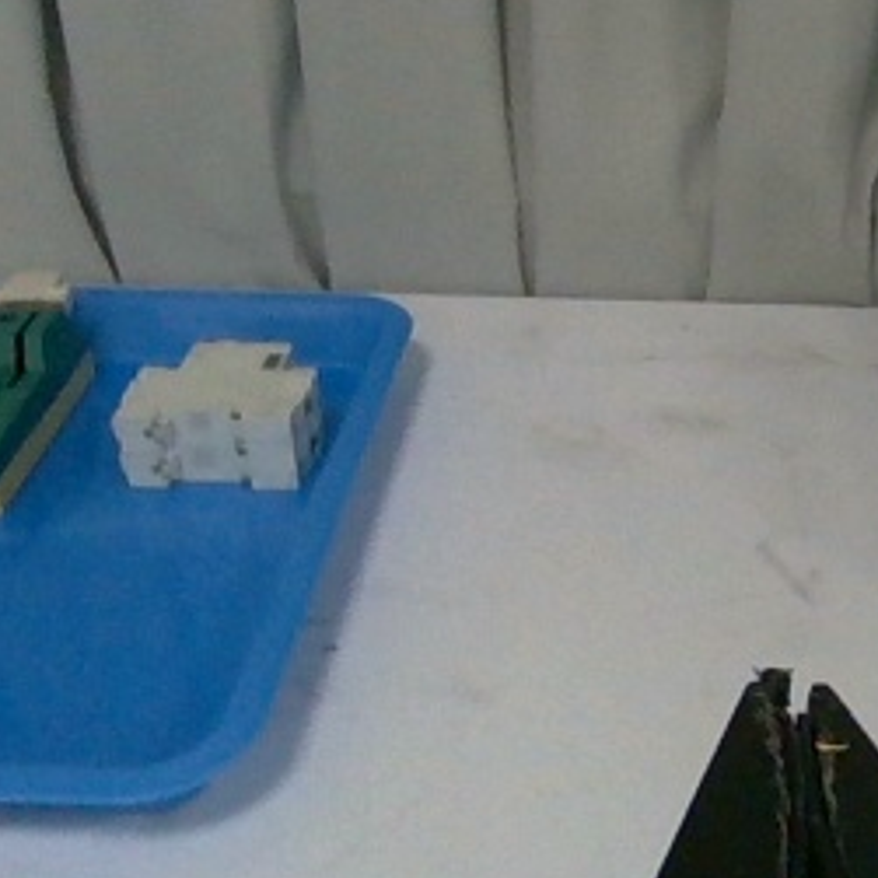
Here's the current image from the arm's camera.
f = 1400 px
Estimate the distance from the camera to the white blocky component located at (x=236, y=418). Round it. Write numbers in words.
Fifty-eight centimetres

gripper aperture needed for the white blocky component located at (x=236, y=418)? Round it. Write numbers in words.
Eight centimetres

